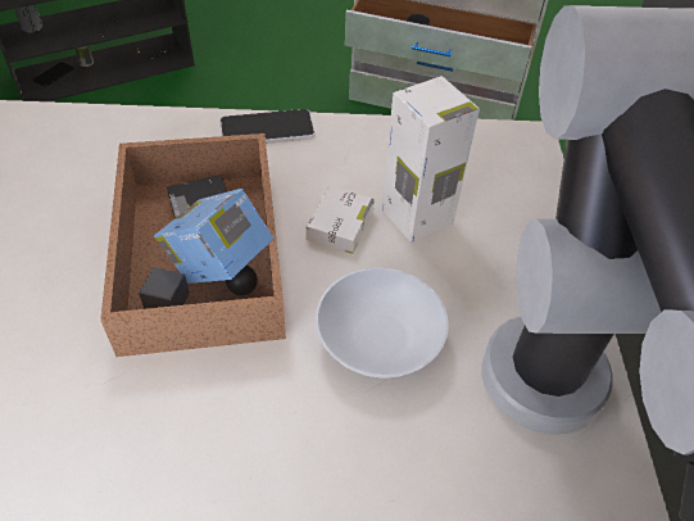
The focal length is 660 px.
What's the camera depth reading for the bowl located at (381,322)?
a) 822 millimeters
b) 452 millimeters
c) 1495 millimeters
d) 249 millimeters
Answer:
a
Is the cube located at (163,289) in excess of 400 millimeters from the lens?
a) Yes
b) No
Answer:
a
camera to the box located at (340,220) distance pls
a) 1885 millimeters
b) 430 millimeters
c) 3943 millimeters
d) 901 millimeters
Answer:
d
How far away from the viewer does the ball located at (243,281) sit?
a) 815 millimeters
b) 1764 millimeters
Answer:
a
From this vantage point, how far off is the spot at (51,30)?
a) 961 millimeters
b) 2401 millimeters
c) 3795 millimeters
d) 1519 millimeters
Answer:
b
